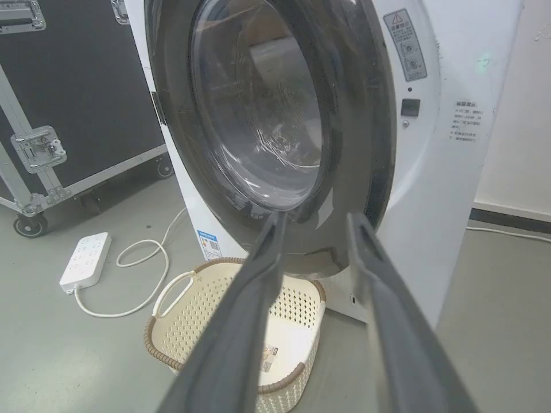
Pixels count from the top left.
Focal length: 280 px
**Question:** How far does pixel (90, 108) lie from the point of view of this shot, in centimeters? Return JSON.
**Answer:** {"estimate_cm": 107.9}

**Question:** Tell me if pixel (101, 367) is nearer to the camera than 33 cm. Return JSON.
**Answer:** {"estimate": false}

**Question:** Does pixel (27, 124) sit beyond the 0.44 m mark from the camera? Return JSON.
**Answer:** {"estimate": true}

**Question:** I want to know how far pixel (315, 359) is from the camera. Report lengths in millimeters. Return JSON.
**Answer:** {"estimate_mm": 571}

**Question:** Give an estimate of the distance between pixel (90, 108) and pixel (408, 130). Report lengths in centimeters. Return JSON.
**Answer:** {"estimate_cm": 113.9}

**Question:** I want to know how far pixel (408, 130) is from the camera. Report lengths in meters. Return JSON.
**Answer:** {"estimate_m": 0.359}

